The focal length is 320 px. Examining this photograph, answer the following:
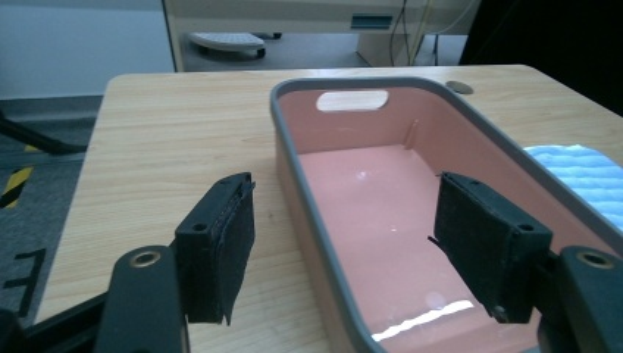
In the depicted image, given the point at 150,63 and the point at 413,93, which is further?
the point at 150,63

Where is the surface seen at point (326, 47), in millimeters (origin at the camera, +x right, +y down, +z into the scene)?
(100, -858, 2119)

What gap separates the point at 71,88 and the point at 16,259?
71.4 cm

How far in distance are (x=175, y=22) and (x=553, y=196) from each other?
1.390 meters

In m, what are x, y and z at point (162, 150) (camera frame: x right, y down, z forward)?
(-0.163, -0.028, 0.347)

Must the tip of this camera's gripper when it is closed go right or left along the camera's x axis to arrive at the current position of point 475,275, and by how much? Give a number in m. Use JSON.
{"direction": "right", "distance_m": 0.032}

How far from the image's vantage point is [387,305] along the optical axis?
0.243 metres

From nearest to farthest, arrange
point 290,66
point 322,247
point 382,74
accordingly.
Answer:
1. point 322,247
2. point 382,74
3. point 290,66

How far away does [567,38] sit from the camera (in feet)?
3.716

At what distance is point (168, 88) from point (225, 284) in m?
0.434

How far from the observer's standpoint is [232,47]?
179.6 centimetres

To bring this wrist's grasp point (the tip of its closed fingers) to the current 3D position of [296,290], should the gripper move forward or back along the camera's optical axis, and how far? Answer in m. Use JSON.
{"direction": "forward", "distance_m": 0.133}

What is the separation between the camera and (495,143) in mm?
284

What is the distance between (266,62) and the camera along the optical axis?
1.852 metres

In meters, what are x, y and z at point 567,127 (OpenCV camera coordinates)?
(0.399, -0.077, 0.493)

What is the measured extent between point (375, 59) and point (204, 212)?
2.032 meters

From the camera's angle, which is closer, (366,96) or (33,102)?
(366,96)

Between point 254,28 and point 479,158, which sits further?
point 254,28

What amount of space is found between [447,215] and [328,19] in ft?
5.004

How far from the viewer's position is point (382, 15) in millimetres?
1480

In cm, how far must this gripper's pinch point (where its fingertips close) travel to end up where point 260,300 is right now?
15.7

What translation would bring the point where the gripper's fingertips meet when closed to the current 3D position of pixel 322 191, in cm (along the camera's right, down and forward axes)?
(0.1, 0.8, 21.0)

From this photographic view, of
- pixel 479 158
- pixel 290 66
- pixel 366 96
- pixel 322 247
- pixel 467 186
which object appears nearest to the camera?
pixel 467 186

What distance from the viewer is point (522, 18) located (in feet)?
4.128

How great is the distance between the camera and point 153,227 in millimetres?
273

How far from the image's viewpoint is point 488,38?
137.0 cm

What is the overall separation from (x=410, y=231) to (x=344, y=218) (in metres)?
0.063
